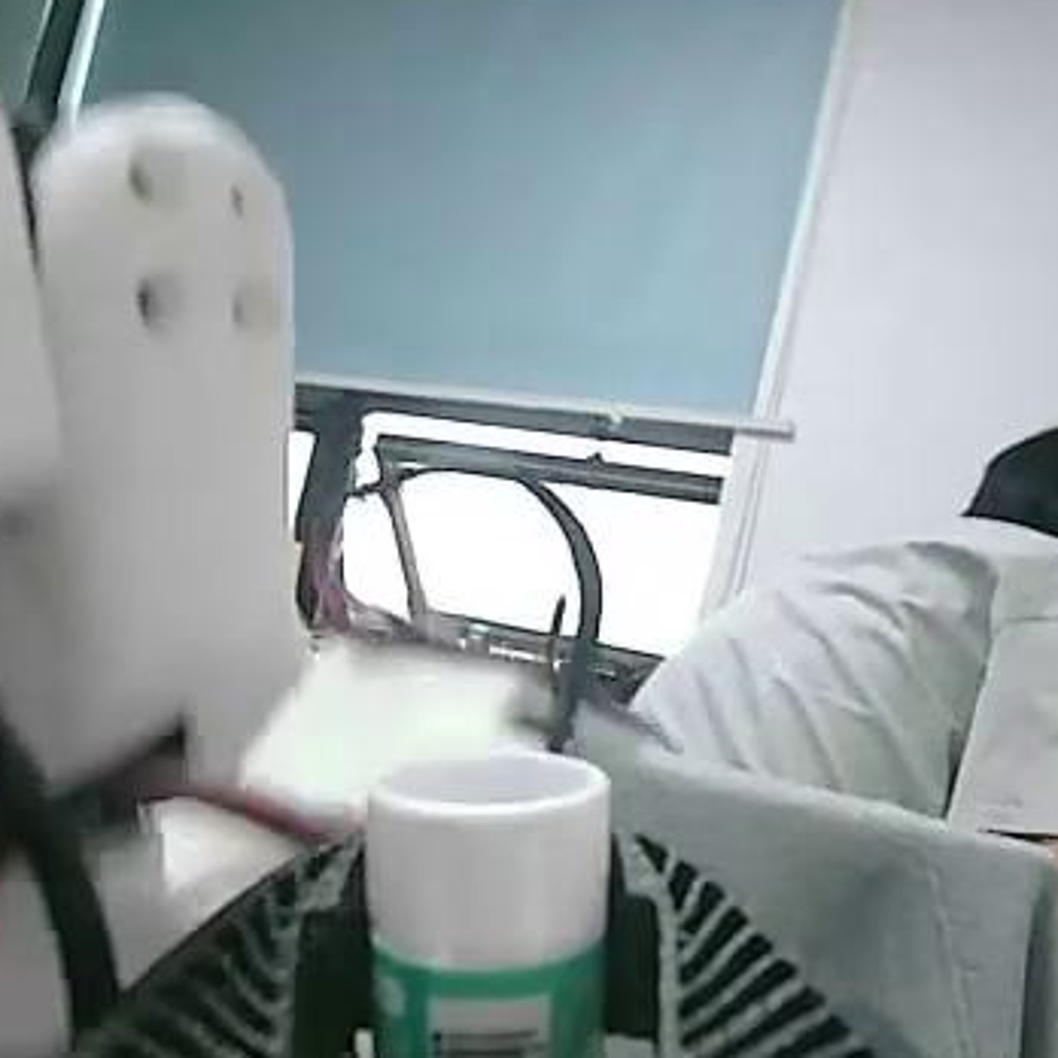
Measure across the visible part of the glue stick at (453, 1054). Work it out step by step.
Real size ≈ 2.0 cm
Edge pixels: (375, 1054), (600, 1054)
Size in pixels = 600 − 375 = 225 px
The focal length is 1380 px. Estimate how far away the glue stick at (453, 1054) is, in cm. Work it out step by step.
Depth = focal length × real size / size in pixels = 1380 × 2.0 / 225 = 12.3 cm
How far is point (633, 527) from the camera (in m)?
2.449
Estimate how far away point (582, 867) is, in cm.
11.9
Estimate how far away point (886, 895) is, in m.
0.567
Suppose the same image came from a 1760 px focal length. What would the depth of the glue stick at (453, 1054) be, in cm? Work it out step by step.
Depth = focal length × real size / size in pixels = 1760 × 2.0 / 225 = 15.6 cm
